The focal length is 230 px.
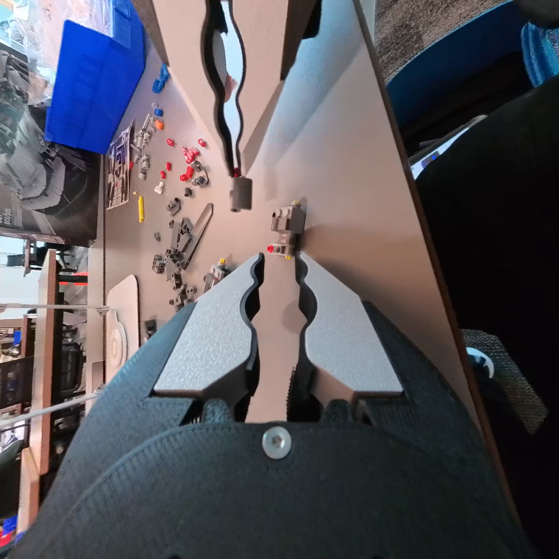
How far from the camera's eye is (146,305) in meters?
0.343

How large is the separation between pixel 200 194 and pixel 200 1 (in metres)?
0.167

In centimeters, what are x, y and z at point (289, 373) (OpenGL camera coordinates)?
(0.7, -6.6, -16.4)

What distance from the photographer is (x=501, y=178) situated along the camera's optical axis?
0.227m

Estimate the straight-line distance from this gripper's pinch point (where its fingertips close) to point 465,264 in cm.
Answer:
23.3

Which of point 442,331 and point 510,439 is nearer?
point 442,331

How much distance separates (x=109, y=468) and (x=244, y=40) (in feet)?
0.551

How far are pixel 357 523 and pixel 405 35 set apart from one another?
129.9 cm

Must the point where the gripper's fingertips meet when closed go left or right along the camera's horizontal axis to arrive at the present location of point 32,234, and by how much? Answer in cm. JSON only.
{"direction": "left", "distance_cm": 53.8}

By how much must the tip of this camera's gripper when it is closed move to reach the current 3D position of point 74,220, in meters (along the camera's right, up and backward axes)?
(-0.486, 0.123, -0.403)

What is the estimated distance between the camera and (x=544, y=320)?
21.4 cm

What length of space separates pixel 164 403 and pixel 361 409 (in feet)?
0.166

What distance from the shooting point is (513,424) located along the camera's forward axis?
0.340 meters

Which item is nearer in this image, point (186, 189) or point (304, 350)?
point (304, 350)

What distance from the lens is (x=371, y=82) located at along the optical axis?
136 millimetres

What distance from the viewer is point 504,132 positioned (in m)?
0.234

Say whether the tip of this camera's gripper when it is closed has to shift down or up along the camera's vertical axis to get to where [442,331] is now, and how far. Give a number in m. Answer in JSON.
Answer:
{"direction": "down", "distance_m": 0.039}

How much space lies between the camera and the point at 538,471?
242 millimetres

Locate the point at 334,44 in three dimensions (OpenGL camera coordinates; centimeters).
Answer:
(3.6, 15.5, -15.5)

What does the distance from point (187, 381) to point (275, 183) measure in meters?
0.159

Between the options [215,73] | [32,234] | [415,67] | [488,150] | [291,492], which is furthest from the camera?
[415,67]

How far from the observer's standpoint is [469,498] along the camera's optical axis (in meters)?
0.045

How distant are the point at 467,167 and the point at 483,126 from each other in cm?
5.2

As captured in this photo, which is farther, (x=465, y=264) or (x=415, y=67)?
(x=415, y=67)

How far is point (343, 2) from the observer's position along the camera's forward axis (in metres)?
0.151

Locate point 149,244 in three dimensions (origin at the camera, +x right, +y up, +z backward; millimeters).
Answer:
(-192, 52, -348)

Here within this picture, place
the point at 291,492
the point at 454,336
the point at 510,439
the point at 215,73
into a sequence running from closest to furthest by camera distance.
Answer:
1. the point at 291,492
2. the point at 454,336
3. the point at 215,73
4. the point at 510,439
